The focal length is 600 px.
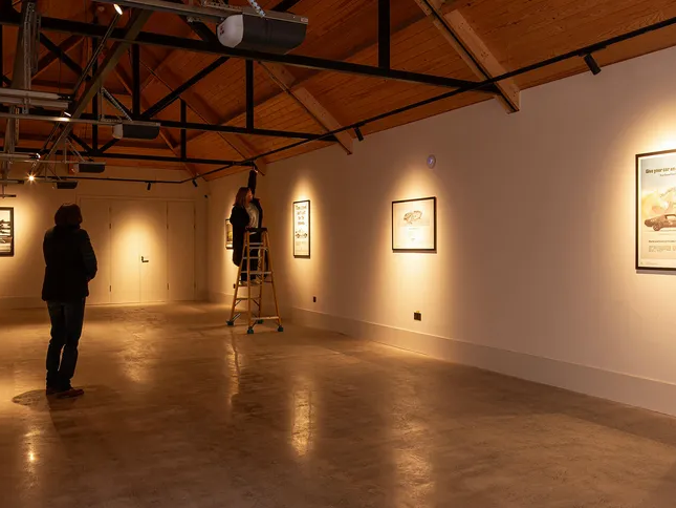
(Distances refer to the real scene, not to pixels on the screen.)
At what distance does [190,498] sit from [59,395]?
9.35 feet

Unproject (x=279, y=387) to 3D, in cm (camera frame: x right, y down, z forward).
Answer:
(-56, 128, 575)

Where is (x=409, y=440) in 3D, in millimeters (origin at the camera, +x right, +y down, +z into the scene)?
(498, 1298, 4160)

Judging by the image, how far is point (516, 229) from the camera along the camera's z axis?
20.1 ft

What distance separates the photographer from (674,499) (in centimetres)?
315

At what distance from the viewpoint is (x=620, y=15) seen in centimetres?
459

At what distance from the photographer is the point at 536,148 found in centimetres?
588

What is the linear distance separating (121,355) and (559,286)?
526cm

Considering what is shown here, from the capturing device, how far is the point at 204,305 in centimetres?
1358

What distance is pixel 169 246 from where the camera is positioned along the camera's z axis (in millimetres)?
14642

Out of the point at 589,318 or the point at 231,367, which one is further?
the point at 231,367

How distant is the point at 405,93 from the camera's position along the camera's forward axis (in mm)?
7112

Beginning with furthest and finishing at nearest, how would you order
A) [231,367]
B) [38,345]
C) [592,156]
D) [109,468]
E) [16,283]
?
1. [16,283]
2. [38,345]
3. [231,367]
4. [592,156]
5. [109,468]

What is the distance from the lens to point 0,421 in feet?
15.5

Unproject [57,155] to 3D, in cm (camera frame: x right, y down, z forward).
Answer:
(-591, -206, 1268)

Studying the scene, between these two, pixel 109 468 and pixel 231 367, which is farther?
pixel 231 367

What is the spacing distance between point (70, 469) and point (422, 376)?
3.56 metres

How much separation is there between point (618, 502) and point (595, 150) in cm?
321

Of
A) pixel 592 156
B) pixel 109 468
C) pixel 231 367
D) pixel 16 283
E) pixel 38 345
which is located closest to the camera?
pixel 109 468

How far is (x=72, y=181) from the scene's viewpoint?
37.5 feet

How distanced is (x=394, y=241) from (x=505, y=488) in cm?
494

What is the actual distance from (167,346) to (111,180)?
7.09m

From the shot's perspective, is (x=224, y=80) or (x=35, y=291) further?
(x=35, y=291)
